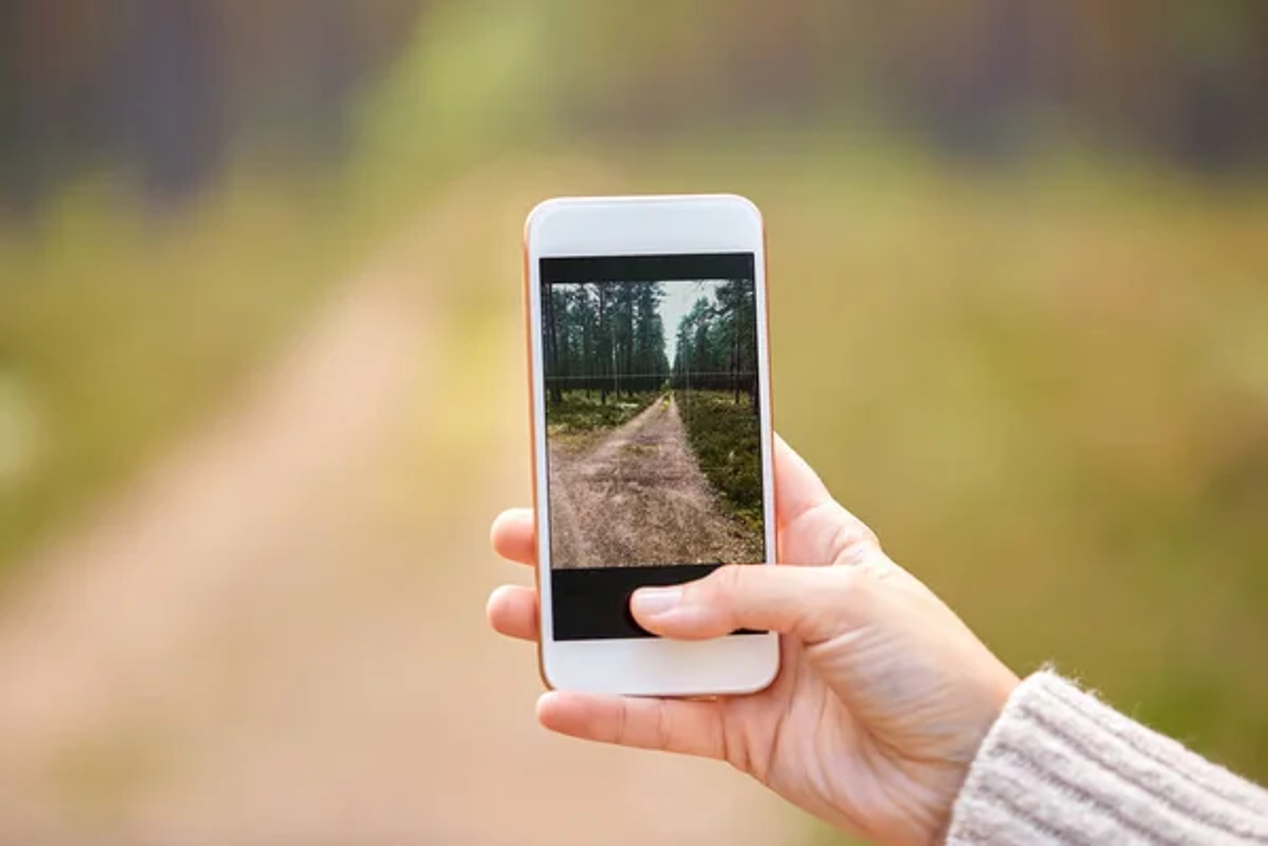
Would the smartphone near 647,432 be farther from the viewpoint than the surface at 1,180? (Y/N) N
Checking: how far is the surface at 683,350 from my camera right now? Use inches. about 18.9 in
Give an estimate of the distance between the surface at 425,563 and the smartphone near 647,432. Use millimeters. about 134 mm
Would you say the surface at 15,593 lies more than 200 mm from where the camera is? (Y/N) Y
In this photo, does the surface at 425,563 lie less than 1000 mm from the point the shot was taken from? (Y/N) Y
